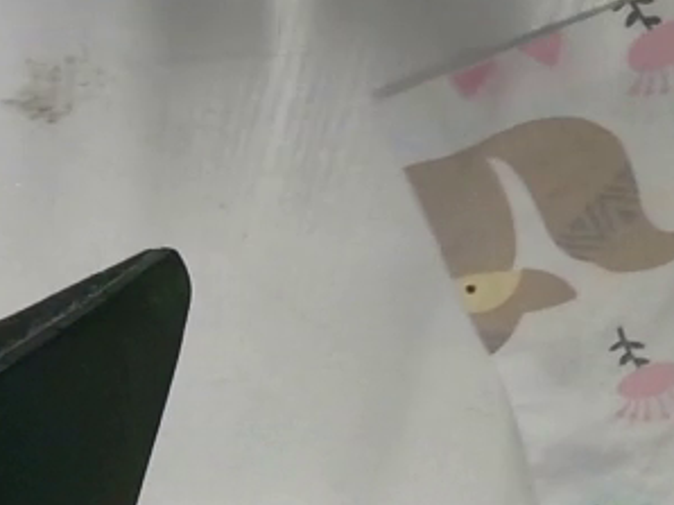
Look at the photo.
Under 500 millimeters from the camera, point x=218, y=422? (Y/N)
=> Y
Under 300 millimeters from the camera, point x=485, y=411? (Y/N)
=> Y
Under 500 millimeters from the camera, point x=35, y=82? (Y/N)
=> Y
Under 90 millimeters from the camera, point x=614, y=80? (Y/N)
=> N
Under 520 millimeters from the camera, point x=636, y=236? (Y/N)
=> Y
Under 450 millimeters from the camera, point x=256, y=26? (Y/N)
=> Y
